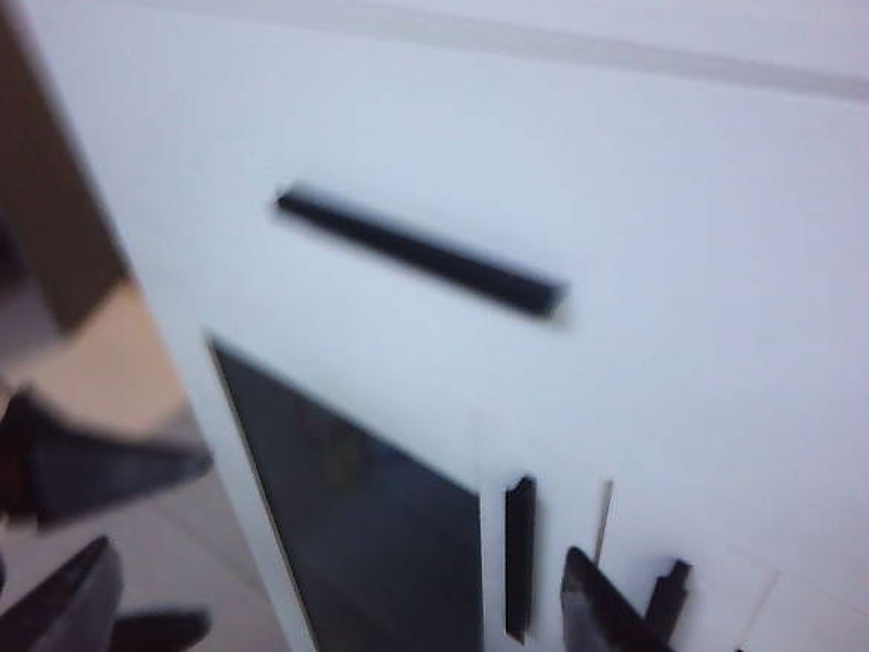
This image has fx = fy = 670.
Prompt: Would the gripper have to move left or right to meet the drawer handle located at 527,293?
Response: Right, that's it.

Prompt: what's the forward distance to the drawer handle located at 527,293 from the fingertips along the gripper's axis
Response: 152 mm or so.

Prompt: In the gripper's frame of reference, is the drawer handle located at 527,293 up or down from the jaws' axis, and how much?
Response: It's 49 mm down.

